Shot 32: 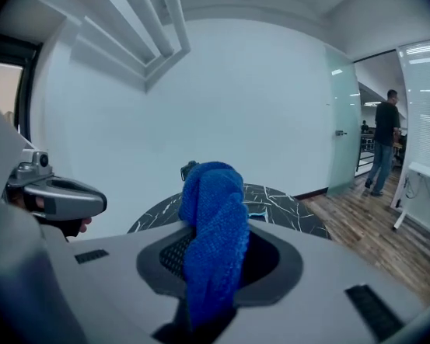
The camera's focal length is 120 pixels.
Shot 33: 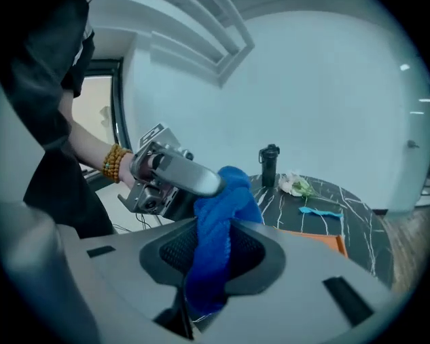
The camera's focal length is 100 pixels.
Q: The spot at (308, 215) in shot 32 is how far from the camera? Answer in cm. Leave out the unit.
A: 40.2
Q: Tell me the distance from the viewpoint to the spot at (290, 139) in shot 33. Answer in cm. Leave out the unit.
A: 90.5
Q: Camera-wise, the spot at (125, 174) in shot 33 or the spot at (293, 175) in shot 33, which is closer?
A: spot at (125, 174) in shot 33
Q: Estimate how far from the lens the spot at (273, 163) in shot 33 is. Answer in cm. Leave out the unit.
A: 46.6
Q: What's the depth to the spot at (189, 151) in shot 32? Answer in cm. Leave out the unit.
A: 127.2
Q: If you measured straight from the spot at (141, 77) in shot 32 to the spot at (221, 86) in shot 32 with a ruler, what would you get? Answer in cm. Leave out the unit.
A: 93.8
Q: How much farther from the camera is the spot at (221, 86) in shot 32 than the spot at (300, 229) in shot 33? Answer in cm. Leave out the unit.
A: 82.7
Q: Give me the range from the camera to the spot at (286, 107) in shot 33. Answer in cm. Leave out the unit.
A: 81.2
